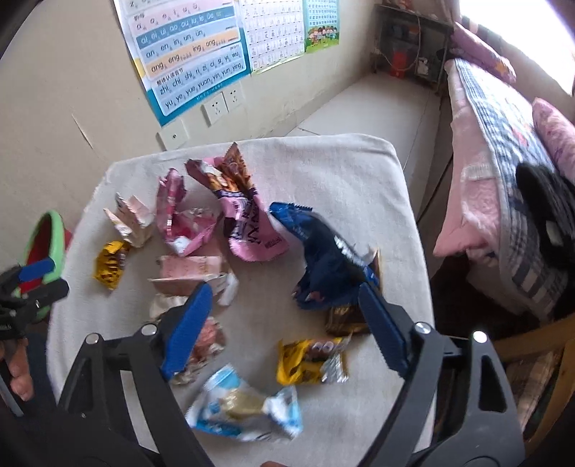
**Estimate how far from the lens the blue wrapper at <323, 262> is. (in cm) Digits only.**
17.8

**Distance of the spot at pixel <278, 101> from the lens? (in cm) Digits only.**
88.0

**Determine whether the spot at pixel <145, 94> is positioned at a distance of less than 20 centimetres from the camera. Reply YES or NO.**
NO

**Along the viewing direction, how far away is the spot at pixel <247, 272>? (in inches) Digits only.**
8.6

